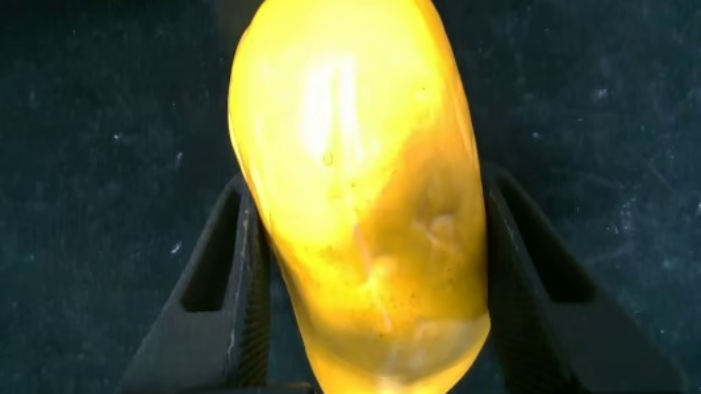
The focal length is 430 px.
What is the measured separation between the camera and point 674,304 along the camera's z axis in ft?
0.508

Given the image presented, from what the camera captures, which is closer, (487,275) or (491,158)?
(487,275)

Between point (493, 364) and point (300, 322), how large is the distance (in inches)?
3.41

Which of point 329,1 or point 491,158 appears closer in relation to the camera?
point 329,1

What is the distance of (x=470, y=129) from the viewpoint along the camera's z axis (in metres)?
0.092

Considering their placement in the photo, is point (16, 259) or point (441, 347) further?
point (16, 259)

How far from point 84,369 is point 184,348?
9.4 cm

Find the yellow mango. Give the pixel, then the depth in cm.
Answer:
(361, 181), 7.5 cm

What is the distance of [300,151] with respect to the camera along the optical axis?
0.249 ft

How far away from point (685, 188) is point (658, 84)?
0.037 meters

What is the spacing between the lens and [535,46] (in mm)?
131

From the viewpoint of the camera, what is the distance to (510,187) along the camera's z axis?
0.100 m

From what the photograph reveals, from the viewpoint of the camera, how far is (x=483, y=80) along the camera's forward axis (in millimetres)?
131

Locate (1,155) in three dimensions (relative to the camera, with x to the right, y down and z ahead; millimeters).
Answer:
(-102, -12, 118)

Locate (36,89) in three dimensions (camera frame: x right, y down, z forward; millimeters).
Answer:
(-90, -31, 116)

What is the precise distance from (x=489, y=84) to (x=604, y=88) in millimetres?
38

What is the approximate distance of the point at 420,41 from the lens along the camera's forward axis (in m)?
0.079

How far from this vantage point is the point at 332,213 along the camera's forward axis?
77 mm
